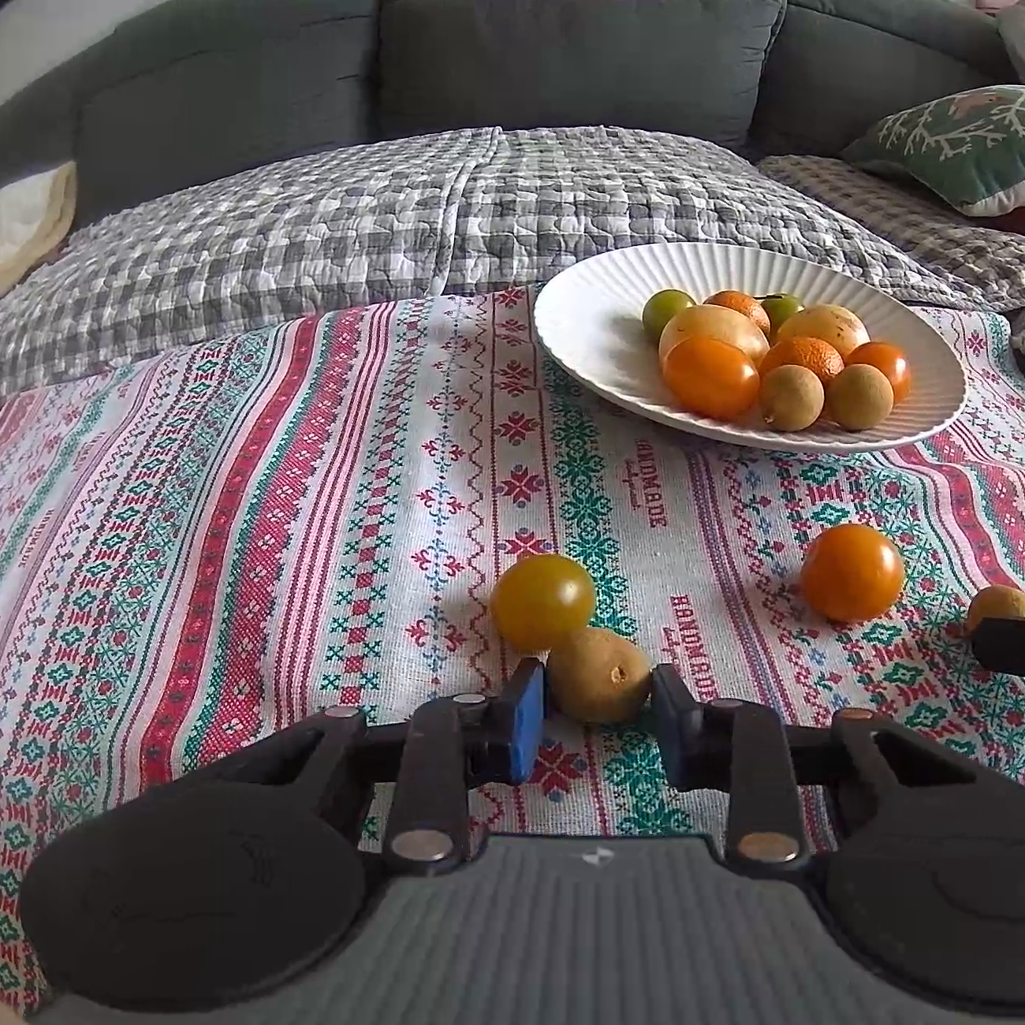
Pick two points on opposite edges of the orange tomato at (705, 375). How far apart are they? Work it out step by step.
Real span ≈ 3.9 cm
Opposite edges: (662, 361), (758, 393)
Span in the image = √((758 - 662)² + (393 - 361)²) = 101 px
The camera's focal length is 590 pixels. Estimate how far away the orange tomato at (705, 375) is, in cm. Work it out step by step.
Depth = focal length · real span / span in the image = 590 · 3.9 / 101 = 22.8 cm
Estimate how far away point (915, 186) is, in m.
0.545
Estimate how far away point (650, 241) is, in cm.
35.1
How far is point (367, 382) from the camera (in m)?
0.277
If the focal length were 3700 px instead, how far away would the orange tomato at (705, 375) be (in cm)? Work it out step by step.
Depth = focal length · real span / span in the image = 3700 · 3.9 / 101 = 142.9 cm
